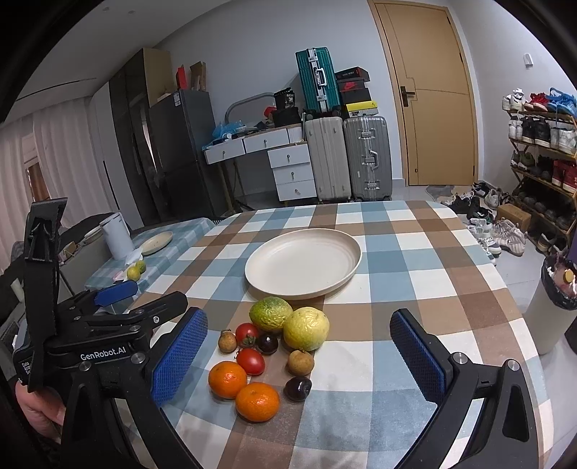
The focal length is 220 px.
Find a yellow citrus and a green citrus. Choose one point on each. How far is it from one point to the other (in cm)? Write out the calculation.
Yellow citrus: at (306, 328), depth ≈ 21.9 cm
Green citrus: at (270, 314), depth ≈ 24.7 cm
Difference across the image ≈ 4.2 cm
Depth difference = 24.7 - 21.9 = 2.8 cm
Total distance = √(difference across the image² + depth difference²) = √(4.2² + 2.8²) = 5.0 cm
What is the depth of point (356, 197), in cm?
180.4
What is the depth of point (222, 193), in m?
2.23
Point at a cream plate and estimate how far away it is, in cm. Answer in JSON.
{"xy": [303, 263], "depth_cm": 39.2}
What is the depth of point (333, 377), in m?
0.20
